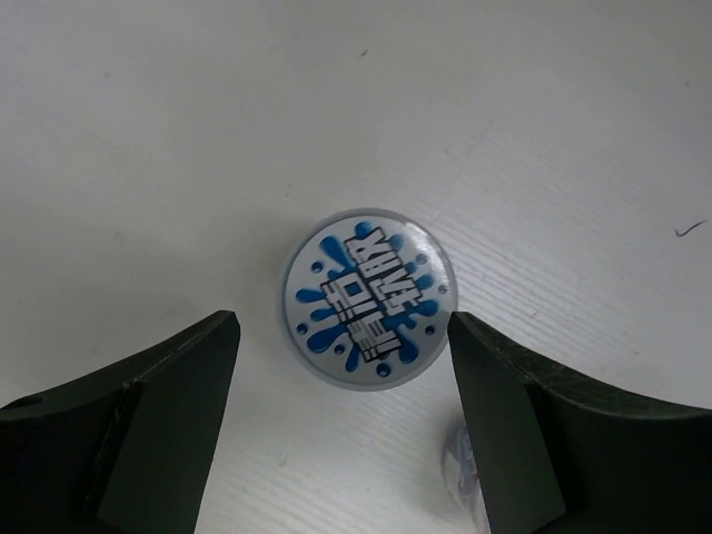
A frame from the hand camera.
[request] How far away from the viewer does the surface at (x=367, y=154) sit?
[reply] About 0.220 m from the camera.
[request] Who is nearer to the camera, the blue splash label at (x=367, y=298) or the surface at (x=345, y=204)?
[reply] The blue splash label at (x=367, y=298) is the nearer one.
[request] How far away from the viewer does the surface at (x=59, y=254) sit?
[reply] About 0.201 m.
